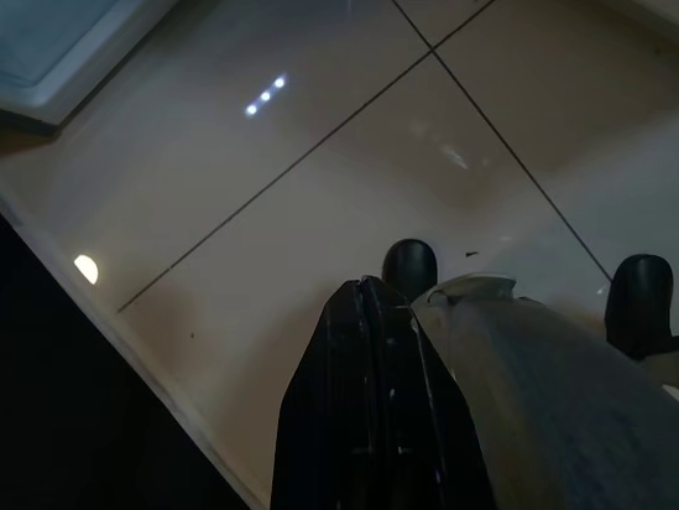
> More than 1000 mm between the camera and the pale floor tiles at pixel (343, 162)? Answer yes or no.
No.
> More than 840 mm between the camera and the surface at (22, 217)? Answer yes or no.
No.
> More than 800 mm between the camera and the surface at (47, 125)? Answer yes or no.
No.
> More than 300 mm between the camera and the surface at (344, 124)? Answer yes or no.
Yes.
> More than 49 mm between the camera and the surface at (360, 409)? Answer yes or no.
Yes.
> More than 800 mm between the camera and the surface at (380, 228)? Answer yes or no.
No.
